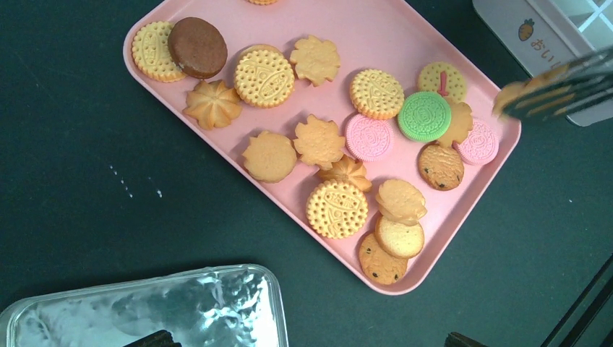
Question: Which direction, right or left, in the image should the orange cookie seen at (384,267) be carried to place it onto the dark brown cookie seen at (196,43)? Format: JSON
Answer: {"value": "left"}

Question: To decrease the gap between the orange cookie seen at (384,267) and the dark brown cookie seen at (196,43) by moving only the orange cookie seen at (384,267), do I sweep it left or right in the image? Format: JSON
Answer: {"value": "left"}

